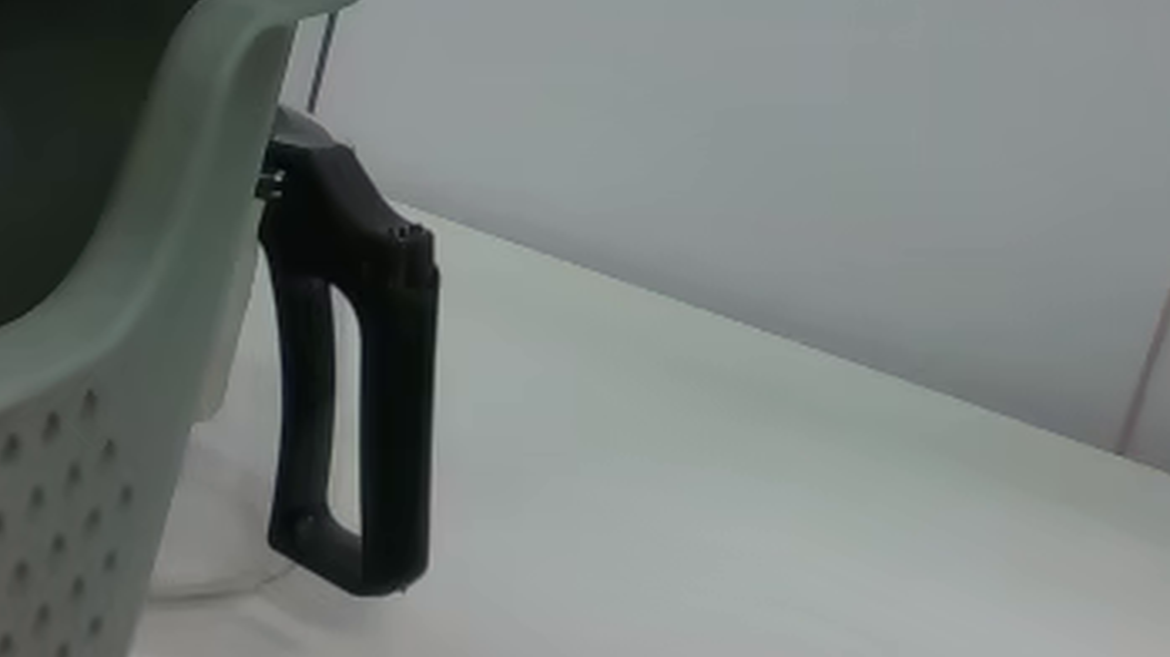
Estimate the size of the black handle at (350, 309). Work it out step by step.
Physical size ≈ 10.9 cm
Edge pixels: (350, 152), (350, 591)
Size in pixels = 591 − 152 = 439 px
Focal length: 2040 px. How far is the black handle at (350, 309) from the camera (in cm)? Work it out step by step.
Distance from the camera = focal length × physical size ÷ size in pixels = 2040 × 10.9 ÷ 439 = 50.7 cm
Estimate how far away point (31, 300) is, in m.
0.341
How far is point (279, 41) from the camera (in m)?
0.266
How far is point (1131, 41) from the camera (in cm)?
84.4
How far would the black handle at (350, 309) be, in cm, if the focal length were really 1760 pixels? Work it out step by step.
Distance from the camera = focal length × physical size ÷ size in pixels = 1760 × 10.9 ÷ 439 = 43.7 cm
